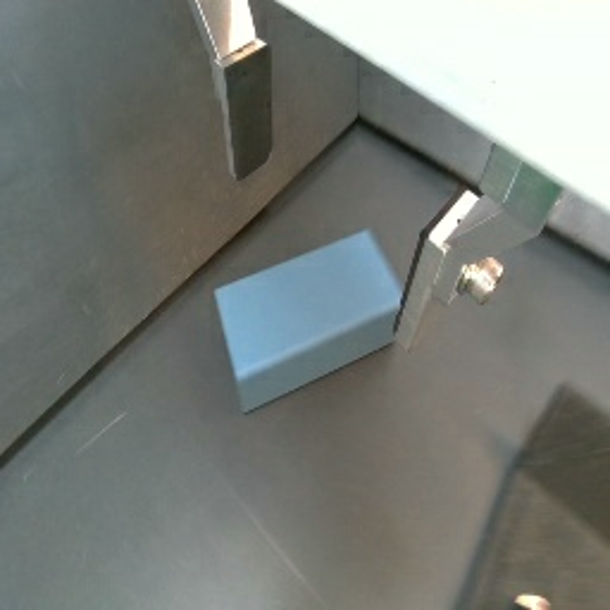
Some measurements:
| the spot at pixel (268, 287) camera depth | 8.5 inches |
| farther-by the spot at pixel (201, 277) vs the spot at pixel (196, 401) | 1.7 inches |
| camera range to the spot at pixel (148, 573) | 6.9 inches |
| more distant of the spot at pixel (134, 446) / the spot at pixel (160, 318) | the spot at pixel (160, 318) |
| the spot at pixel (137, 272) z distance from camera | 9.2 inches |
| straight-line distance the spot at pixel (268, 287) to the spot at pixel (201, 277) | 2.7 inches |
| direct distance the spot at pixel (160, 318)–the spot at pixel (148, 573) | 4.5 inches |
| est. distance the spot at pixel (134, 446) to the spot at pixel (196, 401) | 1.5 inches |
